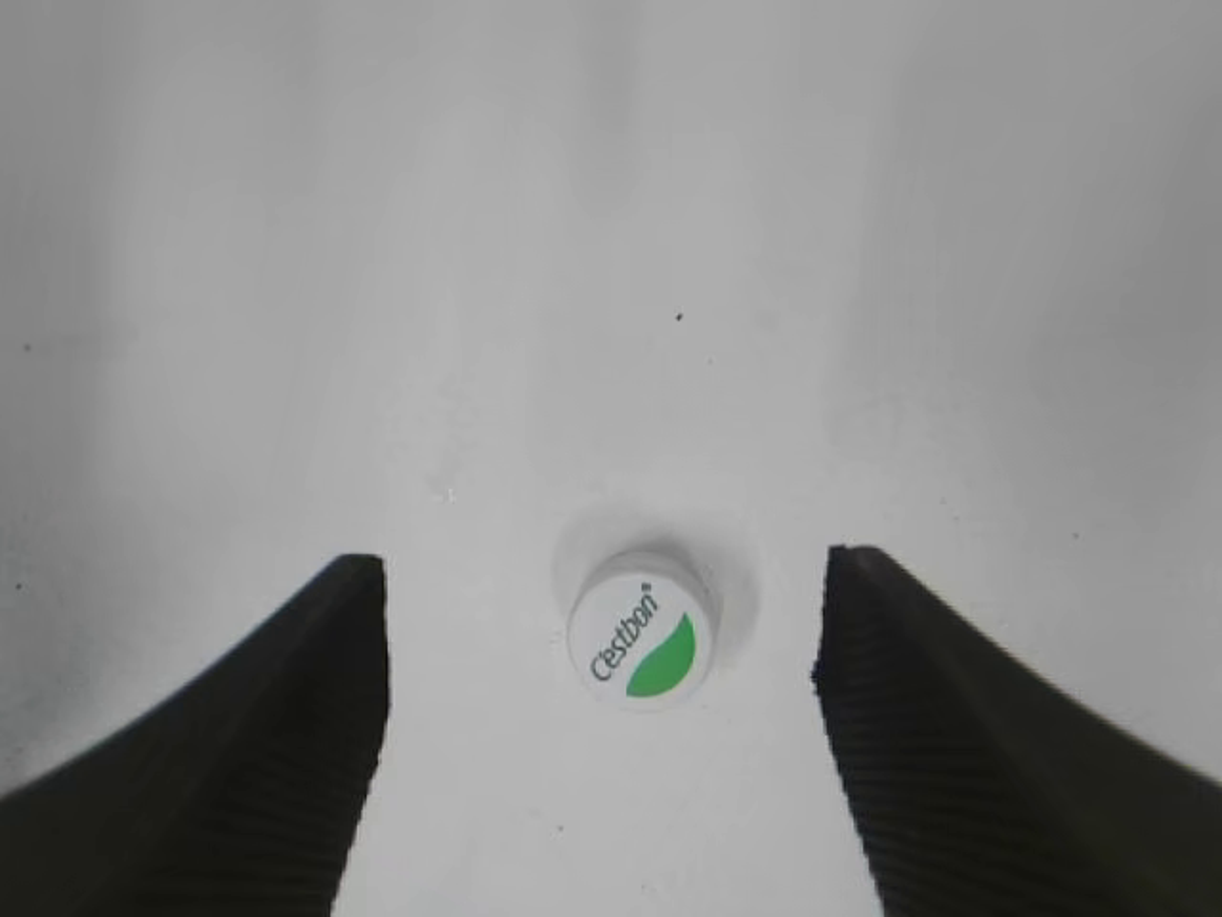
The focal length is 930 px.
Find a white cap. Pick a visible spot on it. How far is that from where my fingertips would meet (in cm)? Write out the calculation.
Where the fingertips would meet: at (607, 619), depth: about 12.1 cm
White cap: at (642, 621), depth: about 21.8 cm
Forward = object depth - fingertip depth = 21.8 - 12.1 = 9.7 cm
Right of the fingertips: about 0.7 cm
Down from the fingertips: about 2.1 cm
Straight-line distance = sqrt(forward^2 + right^2 + down^2) = sqrt(9.7^2 + 0.7^2 + 2.1^2) = 9.9 cm
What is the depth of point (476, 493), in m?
0.223
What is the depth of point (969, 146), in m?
0.193
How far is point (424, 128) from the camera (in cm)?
20.6
